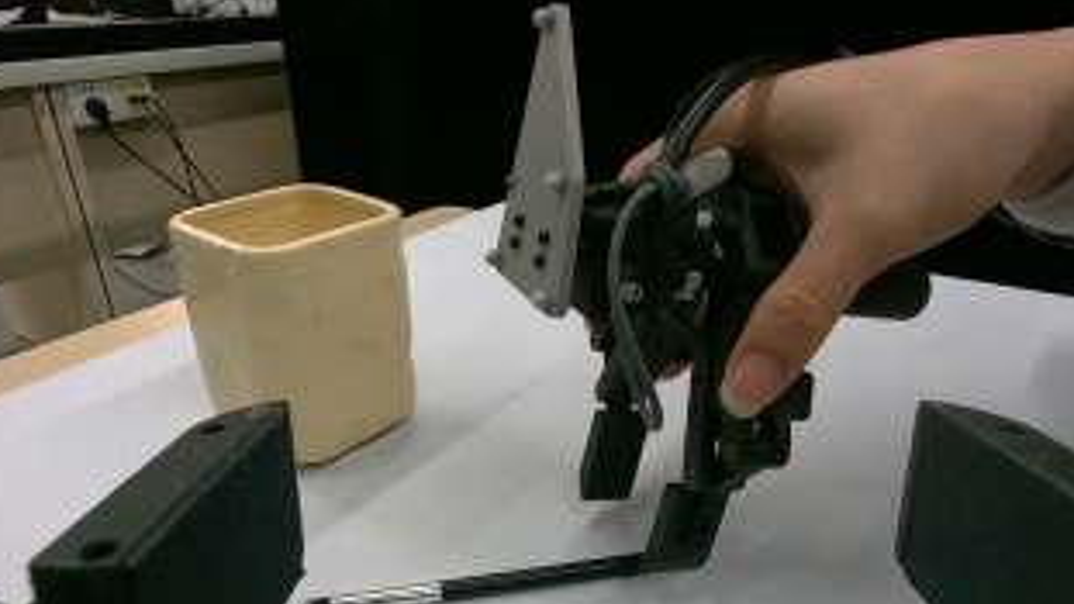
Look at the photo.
Edge to edge, how wide is the cup near column 298, row 336? Roughly is fine. Say it as you would aloud.
=> four inches
What is the depth value of the brush near column 478, row 581? Roughly is fine. Say it as you would aloud.
=> eleven inches
Okay, and how long is the cup near column 298, row 336? Roughly is fine. Say it as you would aloud.
=> six inches
Please estimate how far the cup near column 298, row 336 lies from the brush near column 478, row 581. Roughly is fine. Say it as you would aloud.
=> five inches
